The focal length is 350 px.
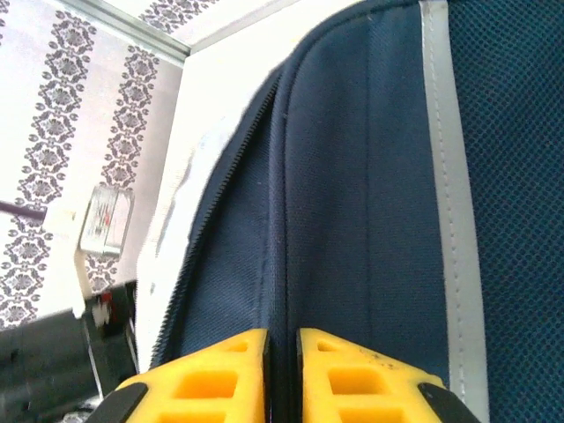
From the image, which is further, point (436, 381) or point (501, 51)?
point (501, 51)

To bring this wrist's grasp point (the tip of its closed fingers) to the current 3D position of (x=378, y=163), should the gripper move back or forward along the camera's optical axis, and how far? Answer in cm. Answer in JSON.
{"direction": "forward", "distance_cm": 2.7}

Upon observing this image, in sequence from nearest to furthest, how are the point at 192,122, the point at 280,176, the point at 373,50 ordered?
the point at 280,176 → the point at 373,50 → the point at 192,122

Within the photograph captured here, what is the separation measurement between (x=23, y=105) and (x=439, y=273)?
0.753m

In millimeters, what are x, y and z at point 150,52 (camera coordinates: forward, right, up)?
(759, -291, 360)

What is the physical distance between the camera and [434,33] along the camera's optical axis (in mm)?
127

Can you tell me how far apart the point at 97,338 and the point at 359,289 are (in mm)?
166

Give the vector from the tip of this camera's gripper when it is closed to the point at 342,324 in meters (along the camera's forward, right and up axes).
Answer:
(0.011, 0.018, 0.002)

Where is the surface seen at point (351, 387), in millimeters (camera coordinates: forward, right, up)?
(72, 14, -36)

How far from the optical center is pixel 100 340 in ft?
0.653

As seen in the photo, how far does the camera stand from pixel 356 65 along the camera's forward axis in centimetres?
12.3

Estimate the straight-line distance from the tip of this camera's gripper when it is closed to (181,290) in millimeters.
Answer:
42

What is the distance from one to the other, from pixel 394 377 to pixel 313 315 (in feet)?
0.116

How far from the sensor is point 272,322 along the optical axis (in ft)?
0.285

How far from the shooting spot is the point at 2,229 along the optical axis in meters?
0.611

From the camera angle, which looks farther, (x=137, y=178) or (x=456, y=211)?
(x=137, y=178)

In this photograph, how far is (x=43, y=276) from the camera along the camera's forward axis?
2.164 ft

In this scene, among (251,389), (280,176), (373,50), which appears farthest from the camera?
(373,50)

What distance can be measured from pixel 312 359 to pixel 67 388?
0.186 metres

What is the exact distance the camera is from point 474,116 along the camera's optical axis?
118 millimetres

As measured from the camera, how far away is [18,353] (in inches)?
7.36

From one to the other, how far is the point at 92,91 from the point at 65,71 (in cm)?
5.5

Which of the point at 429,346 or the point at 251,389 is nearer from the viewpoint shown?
the point at 251,389

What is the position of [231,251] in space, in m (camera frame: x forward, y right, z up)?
(0.114, -0.017, -0.012)

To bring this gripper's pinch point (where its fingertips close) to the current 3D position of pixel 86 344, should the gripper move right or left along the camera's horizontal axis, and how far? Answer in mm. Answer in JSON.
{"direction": "left", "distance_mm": 112}

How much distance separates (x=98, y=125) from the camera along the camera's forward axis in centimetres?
70.3

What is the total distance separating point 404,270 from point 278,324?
0.164ft
